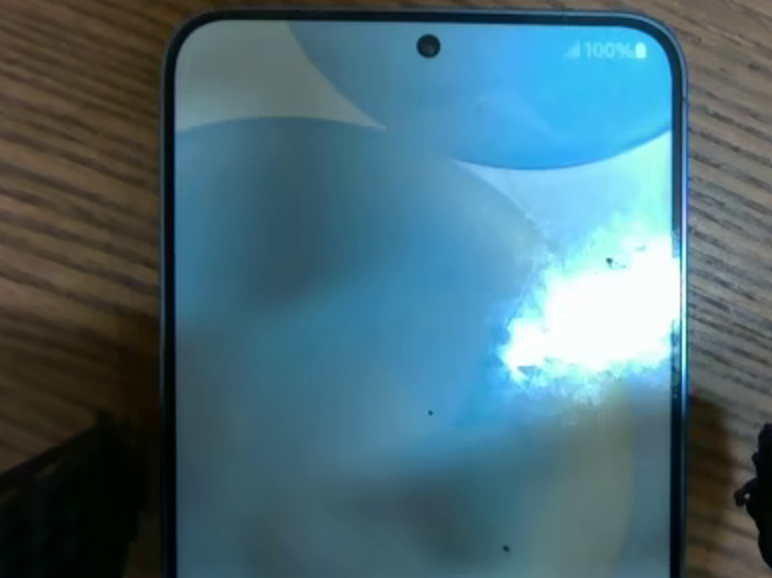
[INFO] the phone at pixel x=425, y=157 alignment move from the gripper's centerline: Left 0 centimeters, up 4 centimeters
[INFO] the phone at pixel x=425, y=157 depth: 9 centimeters
